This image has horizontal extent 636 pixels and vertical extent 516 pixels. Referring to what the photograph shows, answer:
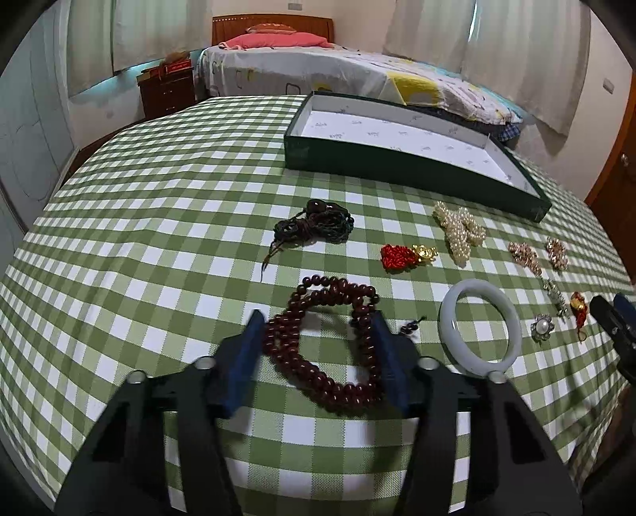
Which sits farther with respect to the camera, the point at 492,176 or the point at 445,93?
the point at 445,93

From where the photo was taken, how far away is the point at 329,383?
0.101m

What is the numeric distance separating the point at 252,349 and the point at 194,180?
18.3cm

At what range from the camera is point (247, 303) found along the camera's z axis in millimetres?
133

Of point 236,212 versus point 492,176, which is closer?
point 236,212

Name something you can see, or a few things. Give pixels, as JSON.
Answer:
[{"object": "dark red bead bracelet", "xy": [330, 337]}, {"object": "dark cord necklace", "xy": [318, 226]}, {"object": "white jade bangle", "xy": [481, 326]}, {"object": "small pearl brooch", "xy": [541, 328]}]

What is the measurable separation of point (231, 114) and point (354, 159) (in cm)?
25.8

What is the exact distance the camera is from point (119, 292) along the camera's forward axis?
0.404 ft

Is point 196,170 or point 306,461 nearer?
point 306,461

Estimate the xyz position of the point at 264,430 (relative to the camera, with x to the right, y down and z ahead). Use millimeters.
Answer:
(-25, 80, 90)

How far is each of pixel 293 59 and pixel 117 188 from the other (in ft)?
2.592

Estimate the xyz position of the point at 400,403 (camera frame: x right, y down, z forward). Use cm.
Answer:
(2.6, 4.6, 6.4)

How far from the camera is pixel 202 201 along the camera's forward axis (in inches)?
7.29

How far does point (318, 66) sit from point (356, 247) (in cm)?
71.7

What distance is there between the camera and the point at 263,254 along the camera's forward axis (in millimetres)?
156

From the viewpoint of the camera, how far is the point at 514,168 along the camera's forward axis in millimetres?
269

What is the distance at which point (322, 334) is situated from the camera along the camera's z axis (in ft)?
0.410

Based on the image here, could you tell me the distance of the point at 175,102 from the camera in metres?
1.420
